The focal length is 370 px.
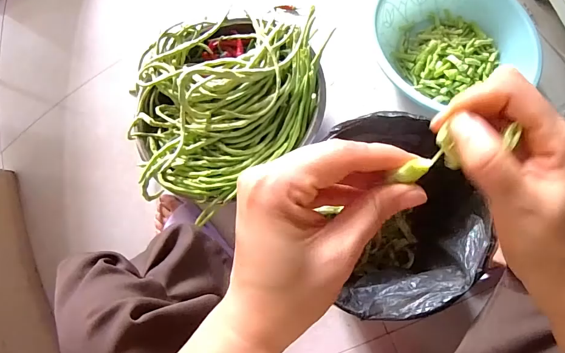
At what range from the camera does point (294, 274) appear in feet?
0.533

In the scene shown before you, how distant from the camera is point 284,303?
0.165 metres

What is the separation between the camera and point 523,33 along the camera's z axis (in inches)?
24.19

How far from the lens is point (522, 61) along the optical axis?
2.096ft

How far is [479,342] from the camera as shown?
380mm

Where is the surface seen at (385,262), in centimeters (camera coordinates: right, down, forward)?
(18.5, 15.5, 64.3)

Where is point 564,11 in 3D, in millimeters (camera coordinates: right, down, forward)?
(618, -444, 644)

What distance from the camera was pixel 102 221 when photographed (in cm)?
79.8

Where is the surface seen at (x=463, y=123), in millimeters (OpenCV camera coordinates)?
(82, -27, 159)

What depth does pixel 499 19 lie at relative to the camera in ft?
2.142

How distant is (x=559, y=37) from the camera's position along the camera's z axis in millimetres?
707

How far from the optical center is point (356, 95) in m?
0.730
